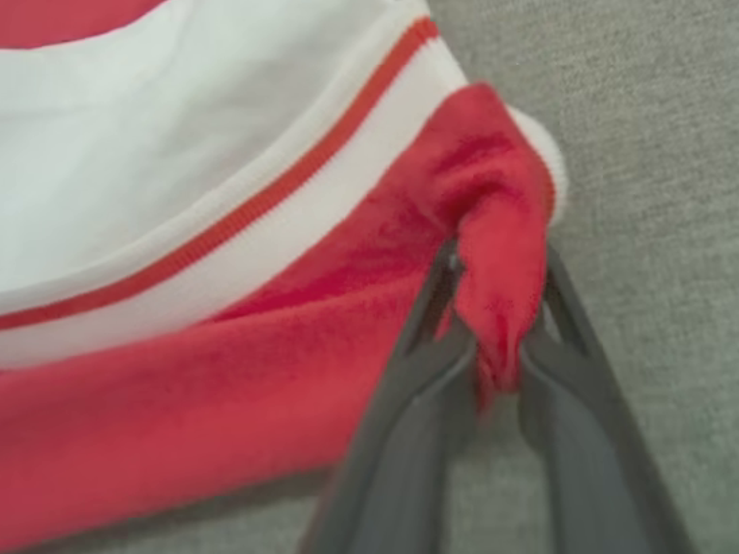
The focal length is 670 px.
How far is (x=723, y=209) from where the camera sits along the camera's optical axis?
0.343ft

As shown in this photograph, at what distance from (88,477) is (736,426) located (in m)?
0.108

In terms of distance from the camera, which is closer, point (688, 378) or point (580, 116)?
point (688, 378)

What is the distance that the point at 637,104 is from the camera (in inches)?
4.70

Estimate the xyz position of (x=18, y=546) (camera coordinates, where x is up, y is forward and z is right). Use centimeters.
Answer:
(-4.9, 13.7, -6.4)

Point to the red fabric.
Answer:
(494, 259)

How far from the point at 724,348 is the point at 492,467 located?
40 millimetres

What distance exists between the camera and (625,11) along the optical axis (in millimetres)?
130

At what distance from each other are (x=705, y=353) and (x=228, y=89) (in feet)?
0.308

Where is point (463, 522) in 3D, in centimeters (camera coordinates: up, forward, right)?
(-3.7, 10.5, 1.4)

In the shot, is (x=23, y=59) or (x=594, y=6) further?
(x=23, y=59)

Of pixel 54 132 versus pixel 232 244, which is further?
pixel 54 132

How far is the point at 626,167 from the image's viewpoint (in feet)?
0.378

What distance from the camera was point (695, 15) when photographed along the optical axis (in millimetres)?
122

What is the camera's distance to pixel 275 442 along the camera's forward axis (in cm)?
11.4

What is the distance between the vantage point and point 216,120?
4.95 inches

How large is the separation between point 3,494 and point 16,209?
0.059 meters

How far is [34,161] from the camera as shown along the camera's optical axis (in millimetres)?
160
